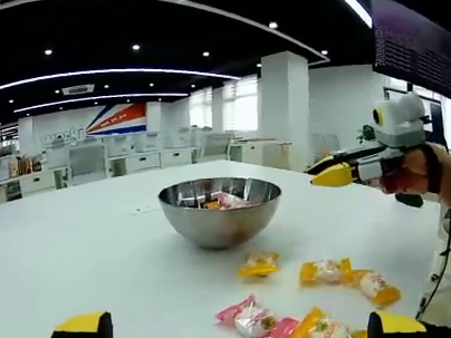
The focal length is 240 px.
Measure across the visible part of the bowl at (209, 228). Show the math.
Physical span ≈ 15.6 cm
Edges: (164, 213), (274, 213)
Apparent span = 274 - 164 = 110 px
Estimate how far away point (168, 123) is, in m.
6.454
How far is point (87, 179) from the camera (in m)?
1.964
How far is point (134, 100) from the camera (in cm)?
606.0
